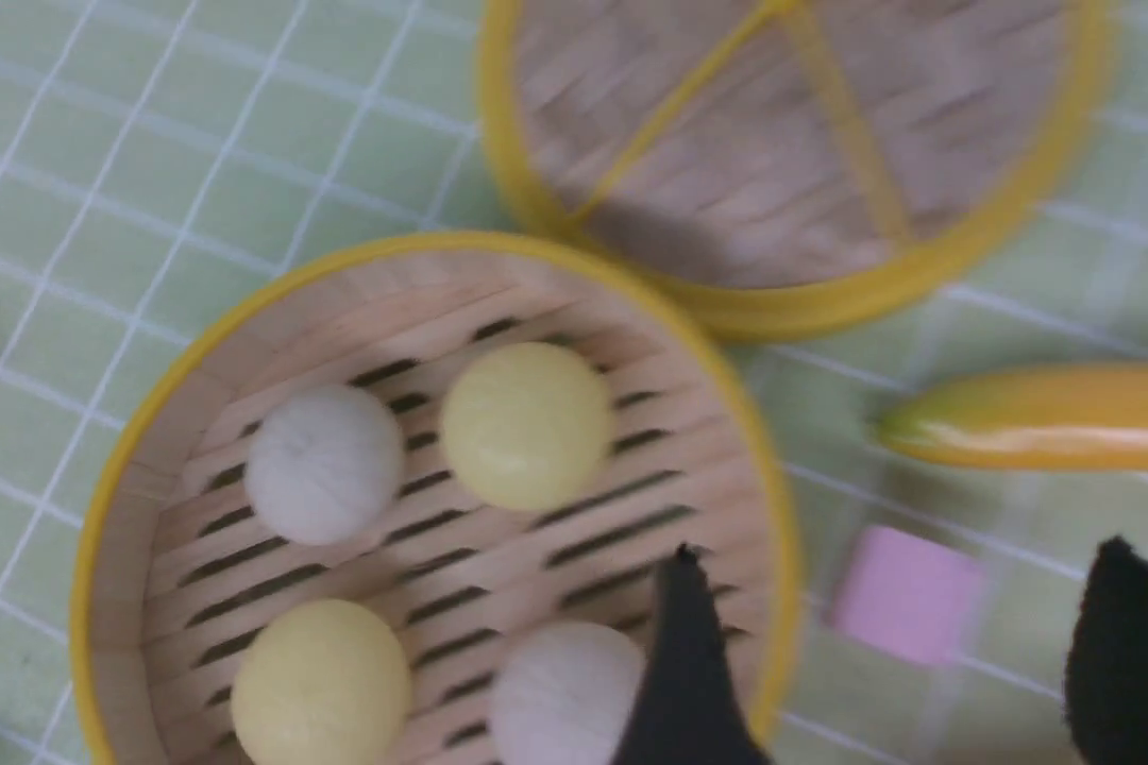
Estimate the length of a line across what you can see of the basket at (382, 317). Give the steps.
True size ~ 21.4 cm
Edge pixels: (94, 499), (786, 499)
Size in the image = 786 - 94 = 692 px
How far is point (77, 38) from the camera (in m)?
0.43
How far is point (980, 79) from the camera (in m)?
0.33
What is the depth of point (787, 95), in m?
0.34
